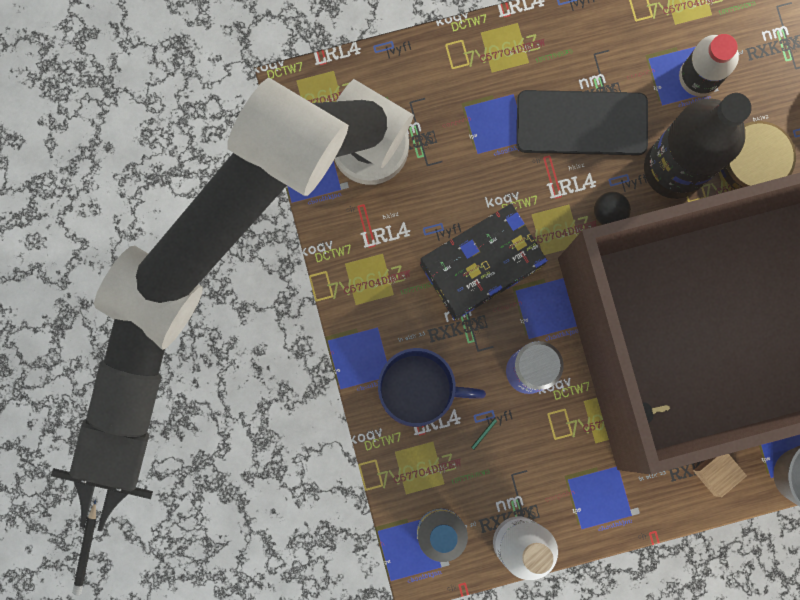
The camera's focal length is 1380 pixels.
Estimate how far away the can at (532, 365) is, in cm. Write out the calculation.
Real size ~ 5.0 cm
Endpoints: (524, 347), (544, 388)
Apparent size = sqrt((544 - 524)**2 + (388 - 347)**2) = 46 px
Distance = focal length * real size / apparent size = 1380 * 5.0 / 46 = 150.0 cm
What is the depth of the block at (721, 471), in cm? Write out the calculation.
Real size ~ 4.4 cm
Endpoints: (705, 485), (734, 461)
Apparent size = sqrt((734 - 705)**2 + (485 - 461)**2) = 38 px
Distance = focal length * real size / apparent size = 1380 * 4.4 / 38 = 159.8 cm
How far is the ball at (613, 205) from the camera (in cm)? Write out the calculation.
Real size ~ 4.0 cm
Endpoints: (594, 211), (628, 202)
Apparent size = sqrt((628 - 594)**2 + (211 - 202)**2) = 35 px
Distance = focal length * real size / apparent size = 1380 * 4.0 / 35 = 157.7 cm
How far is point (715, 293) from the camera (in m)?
1.64
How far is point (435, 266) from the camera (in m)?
1.58
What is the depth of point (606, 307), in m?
1.42
